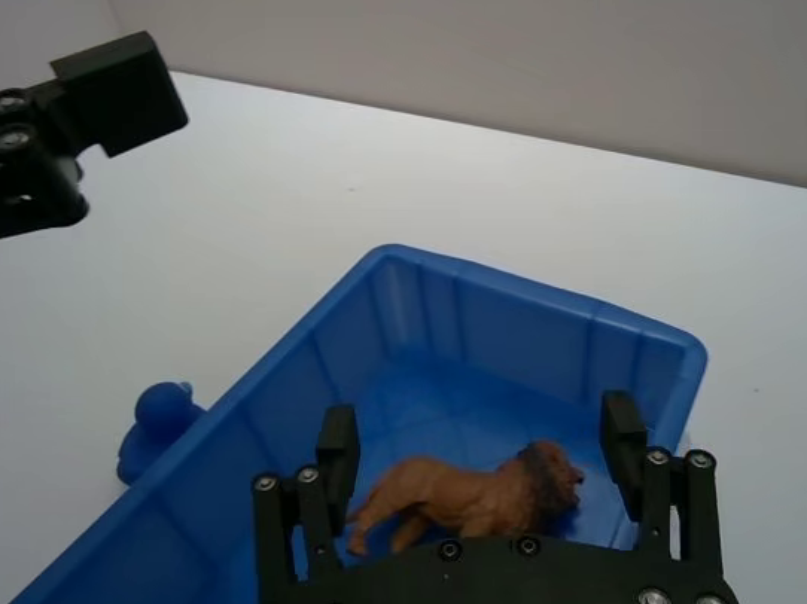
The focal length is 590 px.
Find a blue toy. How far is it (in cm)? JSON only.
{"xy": [157, 421], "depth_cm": 28.8}
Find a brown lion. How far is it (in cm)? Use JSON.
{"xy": [472, 496], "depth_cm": 25.1}
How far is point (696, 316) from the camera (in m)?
0.36
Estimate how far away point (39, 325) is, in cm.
41.1
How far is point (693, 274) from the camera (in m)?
0.39
